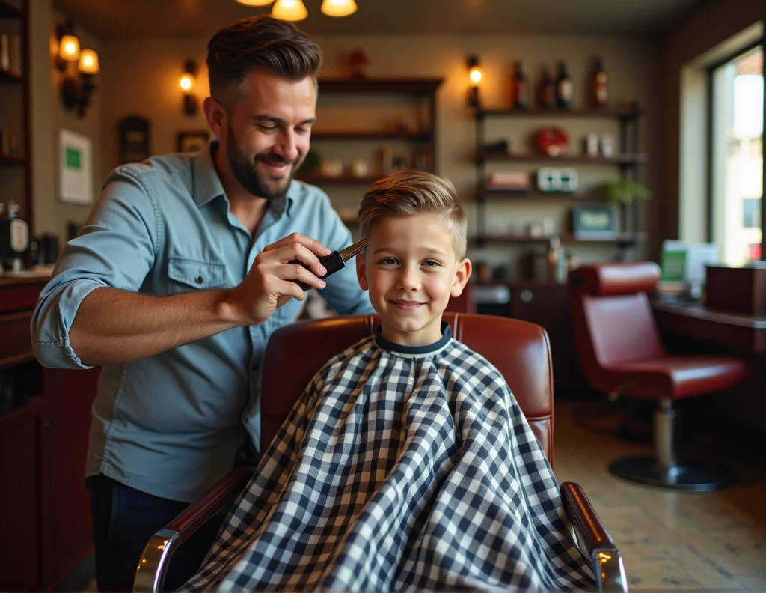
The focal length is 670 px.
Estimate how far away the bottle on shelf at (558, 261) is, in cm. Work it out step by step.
Edge pixels: (554, 235), (559, 282)
Actual size ~ 38.4 cm
Size in the image = sqrt((559 - 554)**2 + (282 - 235)**2) = 47 px
Distance from the camera = focal length * actual size / size in the image = 670 * 38.4 / 47 = 547.4 cm
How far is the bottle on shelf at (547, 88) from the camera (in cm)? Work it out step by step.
Edge pixels: (546, 68), (546, 109)
Actual size ~ 35.2 cm
Size in the image = 109 - 68 = 41 px
Distance from the camera = focal length * actual size / size in the image = 670 * 35.2 / 41 = 575.2 cm
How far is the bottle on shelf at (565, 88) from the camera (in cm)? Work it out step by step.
Edge pixels: (563, 61), (566, 109)
Actual size ~ 41.0 cm
Size in the image = sqrt((566 - 563)**2 + (109 - 61)**2) = 48 px
Distance from the camera = focal length * actual size / size in the image = 670 * 41.0 / 48 = 572.3 cm
